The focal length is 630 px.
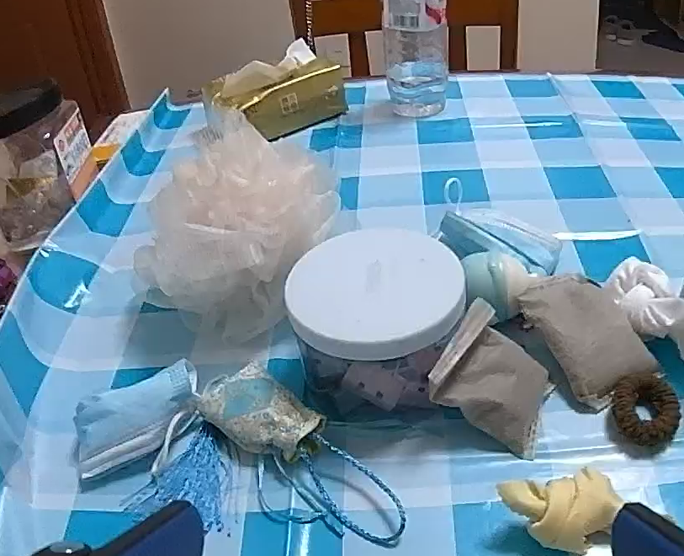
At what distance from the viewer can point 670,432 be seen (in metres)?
0.296

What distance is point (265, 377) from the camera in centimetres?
35.8

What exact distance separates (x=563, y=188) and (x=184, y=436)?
0.366 metres

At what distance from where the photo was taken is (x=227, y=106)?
62.7 centimetres

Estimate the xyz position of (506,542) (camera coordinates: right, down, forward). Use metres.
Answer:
(0.078, 0.126, 0.277)

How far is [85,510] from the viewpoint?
0.323 m

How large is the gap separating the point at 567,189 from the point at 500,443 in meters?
0.275

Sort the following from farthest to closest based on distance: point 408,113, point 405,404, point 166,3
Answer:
point 166,3 → point 408,113 → point 405,404

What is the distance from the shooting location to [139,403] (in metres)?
0.339

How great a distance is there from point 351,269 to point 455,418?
3.98 inches

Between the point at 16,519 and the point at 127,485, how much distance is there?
7.2 cm

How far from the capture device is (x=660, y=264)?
0.422 metres

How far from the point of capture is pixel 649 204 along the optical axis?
48.3cm

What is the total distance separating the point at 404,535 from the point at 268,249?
18.1 cm

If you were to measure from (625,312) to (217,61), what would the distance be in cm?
209.6

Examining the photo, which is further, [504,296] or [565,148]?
[565,148]

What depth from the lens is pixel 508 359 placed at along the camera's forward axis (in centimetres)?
33.3

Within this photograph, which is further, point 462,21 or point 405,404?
point 462,21

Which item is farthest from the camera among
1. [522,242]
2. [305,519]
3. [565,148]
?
[565,148]

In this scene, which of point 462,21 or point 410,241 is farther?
point 462,21

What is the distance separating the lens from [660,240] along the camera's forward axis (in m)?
0.445

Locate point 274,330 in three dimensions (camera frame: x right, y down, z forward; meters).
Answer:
(-0.045, 0.034, 0.416)

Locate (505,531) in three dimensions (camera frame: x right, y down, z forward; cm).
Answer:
(7.9, 12.3, 28.2)
